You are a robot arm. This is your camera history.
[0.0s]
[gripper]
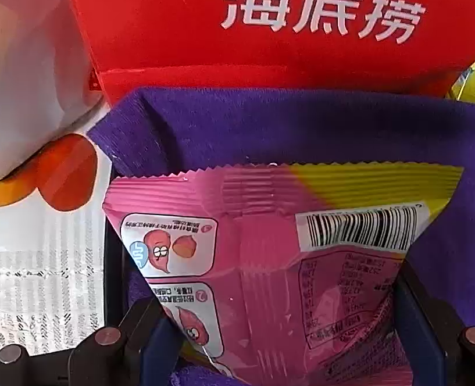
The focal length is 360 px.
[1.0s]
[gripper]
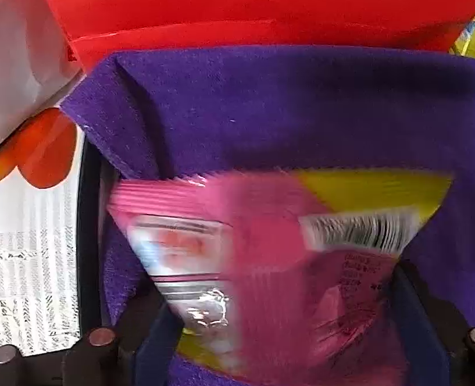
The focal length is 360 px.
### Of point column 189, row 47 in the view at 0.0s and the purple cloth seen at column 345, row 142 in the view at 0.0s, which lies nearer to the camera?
point column 189, row 47 in the view at 0.0s

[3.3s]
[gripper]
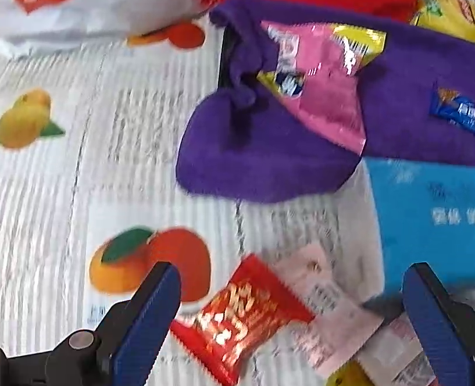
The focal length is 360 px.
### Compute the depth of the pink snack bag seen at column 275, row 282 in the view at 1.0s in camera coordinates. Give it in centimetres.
9

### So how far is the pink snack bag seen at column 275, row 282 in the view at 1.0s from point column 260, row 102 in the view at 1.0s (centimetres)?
12

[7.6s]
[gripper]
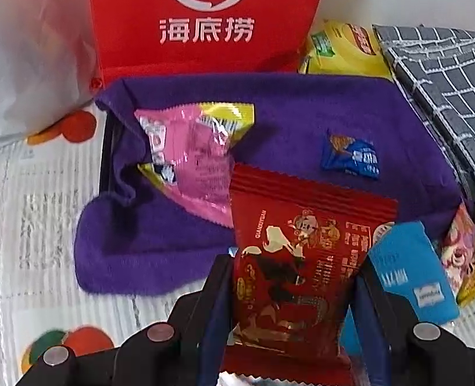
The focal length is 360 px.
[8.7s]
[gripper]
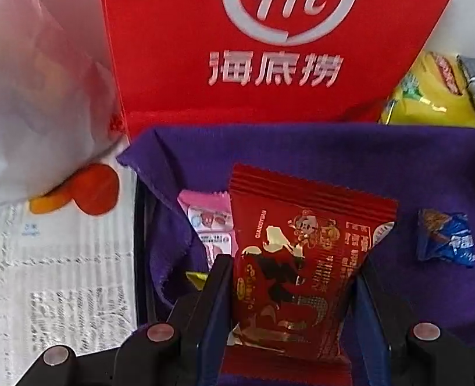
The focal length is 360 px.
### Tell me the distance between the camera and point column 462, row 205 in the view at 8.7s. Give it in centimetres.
28

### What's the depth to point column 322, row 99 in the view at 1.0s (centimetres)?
19

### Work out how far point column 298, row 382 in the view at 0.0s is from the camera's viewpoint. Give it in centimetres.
9

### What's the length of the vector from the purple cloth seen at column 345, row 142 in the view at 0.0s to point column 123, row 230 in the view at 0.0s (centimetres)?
15

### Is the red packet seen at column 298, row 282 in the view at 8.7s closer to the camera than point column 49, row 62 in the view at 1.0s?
yes

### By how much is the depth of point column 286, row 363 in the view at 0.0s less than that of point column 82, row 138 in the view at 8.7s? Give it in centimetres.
17

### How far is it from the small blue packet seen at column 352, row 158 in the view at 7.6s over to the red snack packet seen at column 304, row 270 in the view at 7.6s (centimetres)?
26

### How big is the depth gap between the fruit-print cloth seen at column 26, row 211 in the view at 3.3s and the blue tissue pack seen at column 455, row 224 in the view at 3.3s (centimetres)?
5

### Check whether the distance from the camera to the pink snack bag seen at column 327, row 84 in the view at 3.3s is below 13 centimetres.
no

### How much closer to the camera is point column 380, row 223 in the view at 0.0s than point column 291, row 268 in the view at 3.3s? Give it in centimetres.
13

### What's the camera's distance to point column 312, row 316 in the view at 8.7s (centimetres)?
11

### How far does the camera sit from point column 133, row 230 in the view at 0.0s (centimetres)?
10

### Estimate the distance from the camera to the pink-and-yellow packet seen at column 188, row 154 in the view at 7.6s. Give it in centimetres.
27

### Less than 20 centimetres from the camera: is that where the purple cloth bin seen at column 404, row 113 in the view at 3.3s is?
no

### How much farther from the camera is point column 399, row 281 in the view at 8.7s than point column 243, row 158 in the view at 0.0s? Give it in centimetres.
4

